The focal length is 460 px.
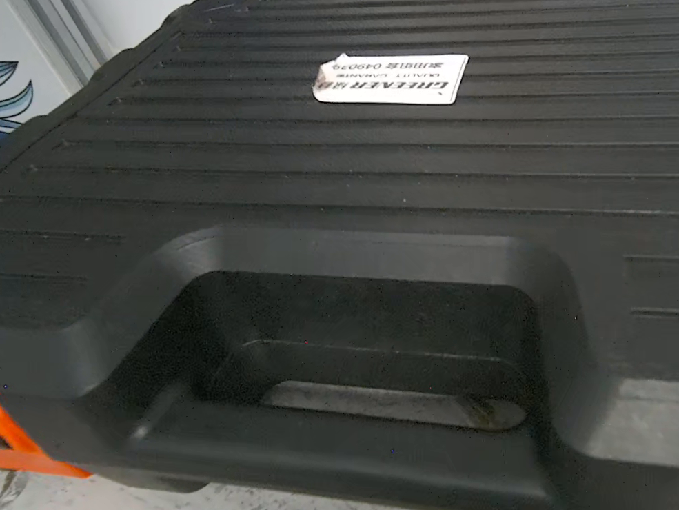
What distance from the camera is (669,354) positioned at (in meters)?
0.08

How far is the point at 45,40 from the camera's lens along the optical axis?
1.469 ft

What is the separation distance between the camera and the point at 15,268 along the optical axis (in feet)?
0.55

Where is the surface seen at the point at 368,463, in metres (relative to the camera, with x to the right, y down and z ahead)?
(0.008, 0.050, 0.119)

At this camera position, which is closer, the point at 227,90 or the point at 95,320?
the point at 95,320

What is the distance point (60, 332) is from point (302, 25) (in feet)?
0.63

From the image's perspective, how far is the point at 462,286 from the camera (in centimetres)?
12.4

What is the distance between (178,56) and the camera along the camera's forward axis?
0.885ft

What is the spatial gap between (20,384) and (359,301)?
0.290 ft

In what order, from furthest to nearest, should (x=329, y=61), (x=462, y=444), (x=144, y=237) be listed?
(x=329, y=61), (x=144, y=237), (x=462, y=444)

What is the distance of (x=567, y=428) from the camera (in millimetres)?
88

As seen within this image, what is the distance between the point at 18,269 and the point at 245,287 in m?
0.07

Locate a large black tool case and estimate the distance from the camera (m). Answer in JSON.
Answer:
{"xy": [450, 184], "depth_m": 0.143}

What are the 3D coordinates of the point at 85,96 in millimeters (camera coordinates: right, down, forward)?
(-111, -66, 255)

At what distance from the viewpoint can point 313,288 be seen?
14.7 cm

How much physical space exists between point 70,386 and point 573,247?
0.13m

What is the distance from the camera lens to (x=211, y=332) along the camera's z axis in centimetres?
16.4

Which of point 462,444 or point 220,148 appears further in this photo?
point 220,148
